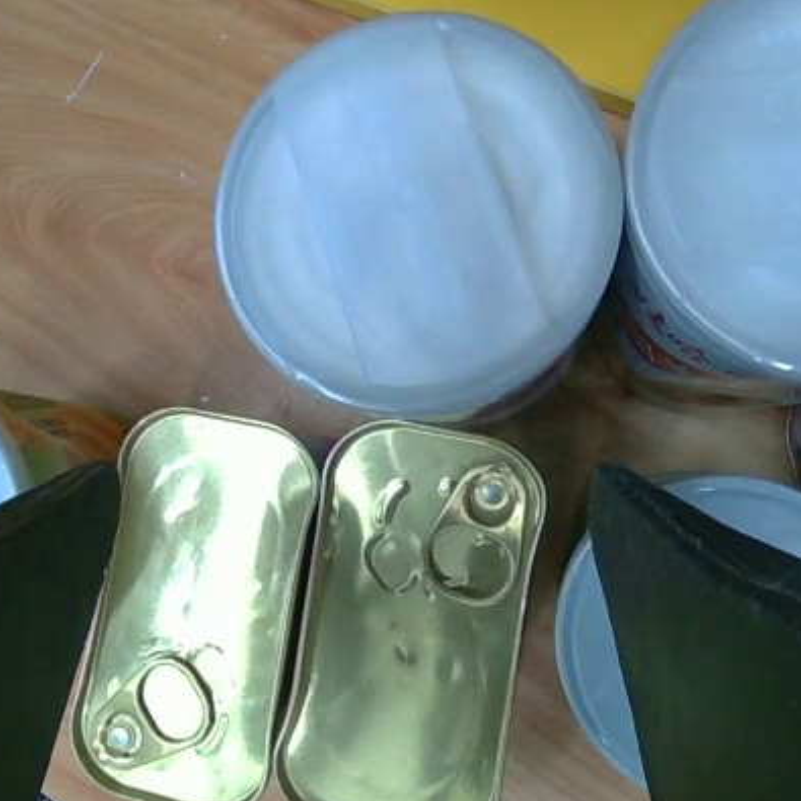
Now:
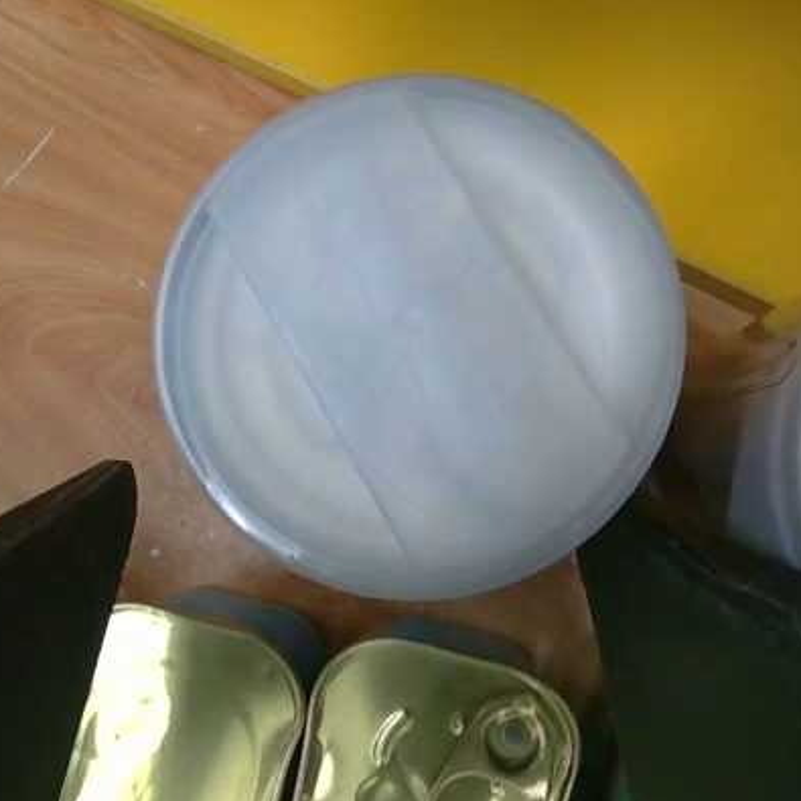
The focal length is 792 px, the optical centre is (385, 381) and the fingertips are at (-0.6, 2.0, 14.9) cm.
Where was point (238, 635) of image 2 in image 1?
[267, 425]
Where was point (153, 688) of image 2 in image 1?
[200, 478]
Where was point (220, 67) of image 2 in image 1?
out of view
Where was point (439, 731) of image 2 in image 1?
[430, 494]
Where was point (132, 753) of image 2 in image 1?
[187, 530]
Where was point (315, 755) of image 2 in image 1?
[328, 521]
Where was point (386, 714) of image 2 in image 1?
[386, 484]
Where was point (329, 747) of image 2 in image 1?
[340, 514]
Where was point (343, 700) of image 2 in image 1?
[351, 475]
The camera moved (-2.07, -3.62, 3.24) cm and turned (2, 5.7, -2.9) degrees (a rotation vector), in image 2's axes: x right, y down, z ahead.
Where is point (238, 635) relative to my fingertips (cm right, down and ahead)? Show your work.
In image 1: (267, 425)
Lens distortion: small
With the camera's turn undone = (267, 425) rotated by (-2, -5.7, 2.9) degrees = (182, 446)
Shift in y = 446 - 635 = -189 px
Pixels from centre = 446 - 381 = 65 px
Depth = (focal length * move down - pixels from centre * move ahead) / shift = (792 * (-3.62) - 65 * 3.24) / (-189) = (-2867.04 - 210.6) / (-189) = -3077.64 / (-189) = 16.3 cm
Right of the camera = (x - centre x) * depth / focal length = (238 - 385) * 16.3 / 792 = -3.0 cm
Down from the camera = (y - centre y) * depth / focal length = (635 - 381) * 16.3 / 792 = 5.2 cm
Offset = (right, down, depth) - fingertips = (-3.0, 5.2, 16.3) - (-0.6, 2.0, 14.9) = (-2.4, 3.2, 1.4) cm
Between the fingers? no
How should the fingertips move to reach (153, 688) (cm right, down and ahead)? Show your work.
In image 1: (200, 478)
Lens distortion: small
With the camera's turn undone = (200, 478) rotated by (-2, -5.7, 2.9) degrees = (108, 498)
Shift in y = 498 - 688 = -190 px
Pixels from centre = 498 - 381 = 117 px
Depth = (focal length * move down - pixels from centre * move ahead) / shift = (792 * (-3.62) - 117 * 3.24) / (-190) = (-2867.04 - 379.08) / (-190) = -3246.12 / (-190) = 17.1 cm
Right of the camera = (x - centre x) * depth / focal length = (153 - 385) * 17.1 / 792 = -5.0 cm
Down from the camera = (y - centre y) * depth / focal length = (688 - 381) * 17.1 / 792 = 6.6 cm
Offset = (right, down, depth) - fingertips = (-5.0, 6.6, 17.1) - (-0.6, 2.0, 14.9) = (-4.4, 4.6, 2.2) cm
Between the fingers? no
